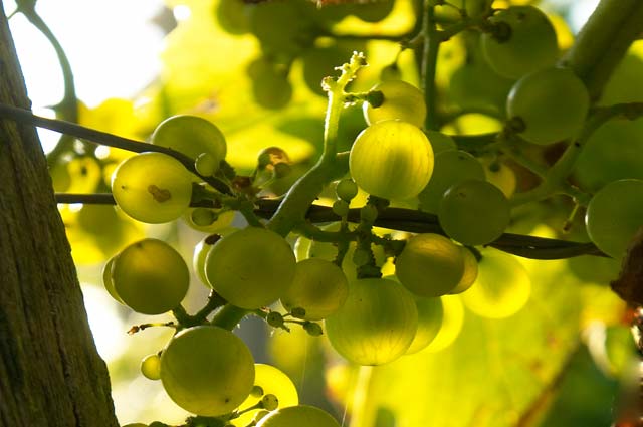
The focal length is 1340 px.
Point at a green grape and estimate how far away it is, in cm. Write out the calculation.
Pixel: (207, 370)
Opposite edges: (162, 353), (251, 388)
Span in pixels = √((251 - 162)² + (388 - 353)²) = 96 px
Actual span ≈ 1.6 cm
Depth = focal length · actual span / span in pixels = 1340 · 1.6 / 96 = 22.3 cm
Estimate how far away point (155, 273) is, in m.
0.243
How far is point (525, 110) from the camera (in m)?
0.281
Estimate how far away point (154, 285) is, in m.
0.243
